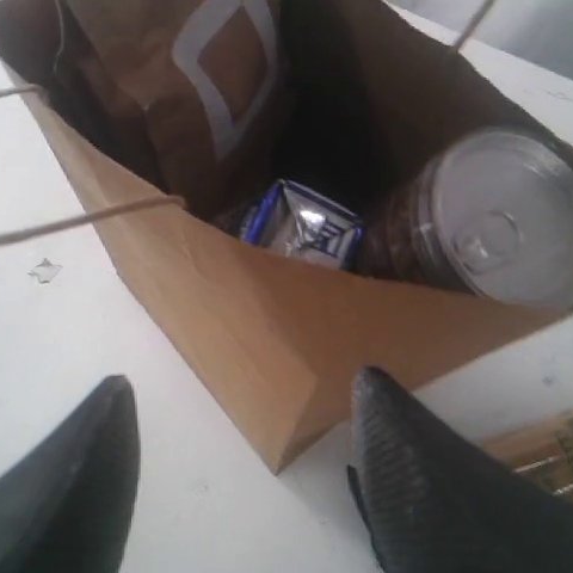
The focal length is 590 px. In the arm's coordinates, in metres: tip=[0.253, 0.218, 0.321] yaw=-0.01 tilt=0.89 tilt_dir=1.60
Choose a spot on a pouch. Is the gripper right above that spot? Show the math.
Pouch: pixel (211, 82)
Where the gripper would land: (245, 555)
Offset right in the picture ≈ -0.014 m
Offset up in the picture ≈ 0.160 m
Picture right, in the arm's axes = (cos(yaw), sin(yaw)) = (cos(-0.01), sin(-0.01)) = (1.000, -0.010)
Picture up, in the arm's axes = (-sin(yaw), cos(yaw)) = (0.010, 1.000)
Move = offset right × picture right + offset up × picture up = -0.014 × (1.000, -0.010) + 0.160 × (0.010, 1.000) = (-0.012, 0.160) m
Goal = tip + move = (0.253, 0.218) + (-0.012, 0.160) = (0.241, 0.378) m
Distance to move = √((-0.012)² + 0.160²) = 0.160 m
Lined up (within 0.02 m)? 0.160 ≥ 0.02, so no
